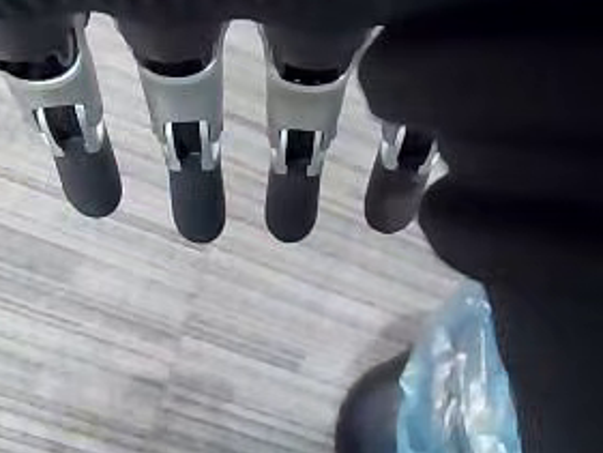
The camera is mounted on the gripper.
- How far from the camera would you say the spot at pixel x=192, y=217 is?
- 18.6 centimetres.
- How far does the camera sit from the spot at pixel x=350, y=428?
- 56.8 centimetres.
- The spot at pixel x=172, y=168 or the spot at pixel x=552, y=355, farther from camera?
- The spot at pixel x=172, y=168.
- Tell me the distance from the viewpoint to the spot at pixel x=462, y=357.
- 38.2 centimetres.
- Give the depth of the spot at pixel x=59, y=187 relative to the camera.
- 58.8 centimetres.
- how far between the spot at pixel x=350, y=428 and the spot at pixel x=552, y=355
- 53.3 centimetres.
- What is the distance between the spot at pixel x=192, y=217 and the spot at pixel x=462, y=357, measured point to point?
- 24.8 centimetres.
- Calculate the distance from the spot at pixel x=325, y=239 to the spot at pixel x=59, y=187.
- 24.6 centimetres.
